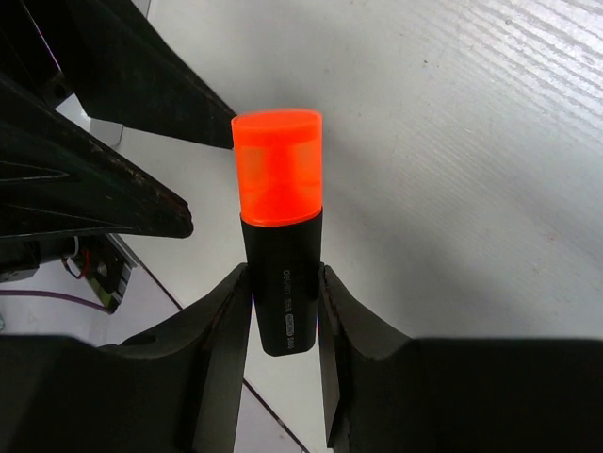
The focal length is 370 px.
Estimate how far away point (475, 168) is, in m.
0.226
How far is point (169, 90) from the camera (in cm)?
13.8
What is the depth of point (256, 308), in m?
0.146
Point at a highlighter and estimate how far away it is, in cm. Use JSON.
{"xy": [277, 142], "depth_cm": 10.2}
